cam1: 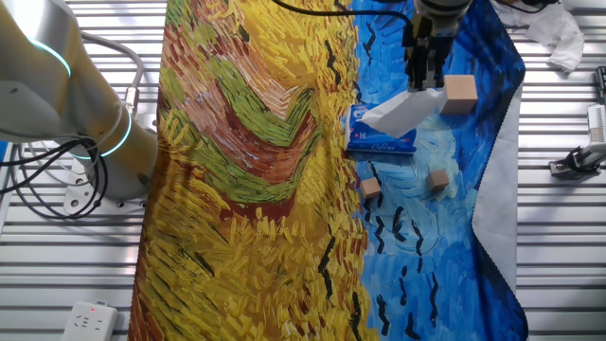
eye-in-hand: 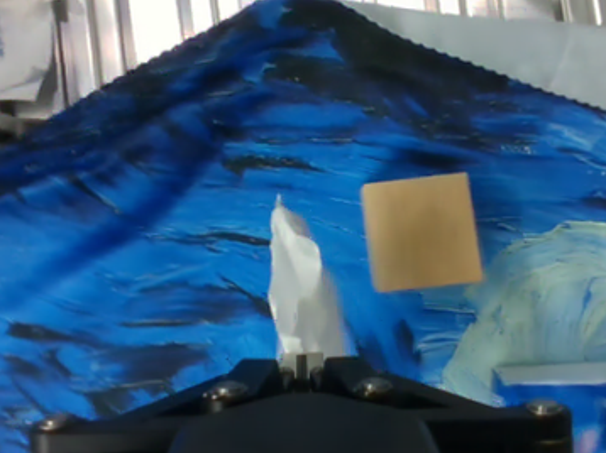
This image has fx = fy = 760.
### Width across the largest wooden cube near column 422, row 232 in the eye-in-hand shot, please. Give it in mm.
59

